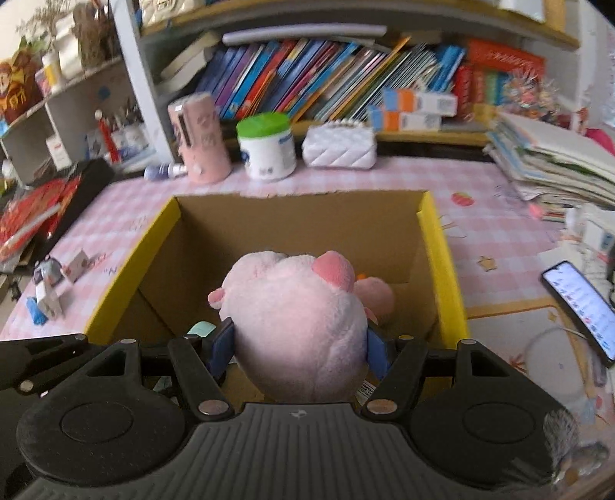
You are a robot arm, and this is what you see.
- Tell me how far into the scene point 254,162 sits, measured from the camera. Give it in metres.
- 0.462 m
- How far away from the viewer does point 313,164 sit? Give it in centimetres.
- 48.3 cm
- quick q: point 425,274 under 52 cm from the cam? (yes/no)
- yes
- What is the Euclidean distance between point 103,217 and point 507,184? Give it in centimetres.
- 80.3 cm
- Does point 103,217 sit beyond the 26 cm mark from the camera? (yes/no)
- yes
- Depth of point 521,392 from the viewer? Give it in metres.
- 0.051 m
